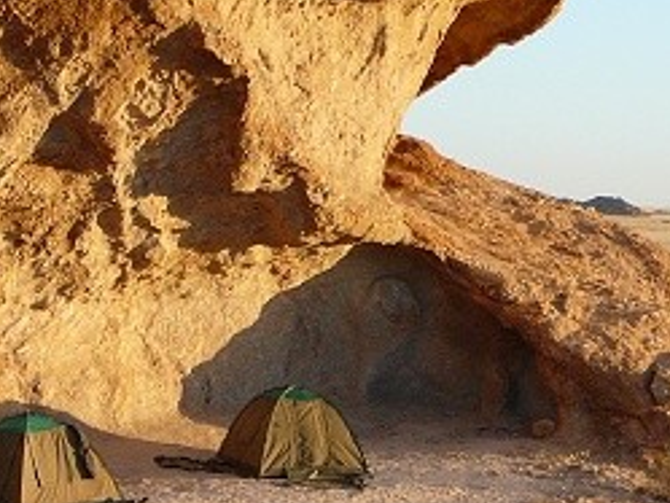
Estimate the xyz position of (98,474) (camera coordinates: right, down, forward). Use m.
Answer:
(-2.54, 2.39, 20.83)

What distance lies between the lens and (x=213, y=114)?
23.0 m

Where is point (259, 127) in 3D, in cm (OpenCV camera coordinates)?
(-89, -146, 2301)

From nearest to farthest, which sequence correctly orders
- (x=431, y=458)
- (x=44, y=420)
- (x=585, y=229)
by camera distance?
(x=44, y=420), (x=431, y=458), (x=585, y=229)

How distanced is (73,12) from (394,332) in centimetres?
752

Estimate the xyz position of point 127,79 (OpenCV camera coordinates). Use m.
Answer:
(-2.32, -1.93, 21.89)

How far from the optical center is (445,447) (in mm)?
24807

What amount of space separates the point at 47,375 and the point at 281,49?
192 inches

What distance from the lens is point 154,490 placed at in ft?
71.4

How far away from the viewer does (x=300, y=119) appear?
947 inches

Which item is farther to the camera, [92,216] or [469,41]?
[469,41]

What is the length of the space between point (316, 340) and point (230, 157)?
12.8 ft

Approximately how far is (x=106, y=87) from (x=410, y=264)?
635cm

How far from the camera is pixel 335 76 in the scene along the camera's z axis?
24.9 meters

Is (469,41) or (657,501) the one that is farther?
(469,41)

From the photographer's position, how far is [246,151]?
22975 mm

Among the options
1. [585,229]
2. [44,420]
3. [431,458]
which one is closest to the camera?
[44,420]

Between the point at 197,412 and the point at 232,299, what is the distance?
1.58 m

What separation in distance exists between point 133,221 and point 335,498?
4099mm

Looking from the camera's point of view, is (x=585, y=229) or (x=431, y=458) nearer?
(x=431, y=458)

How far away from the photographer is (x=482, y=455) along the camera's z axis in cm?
2417

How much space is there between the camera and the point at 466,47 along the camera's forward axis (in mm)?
29672

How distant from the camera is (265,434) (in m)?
23.0
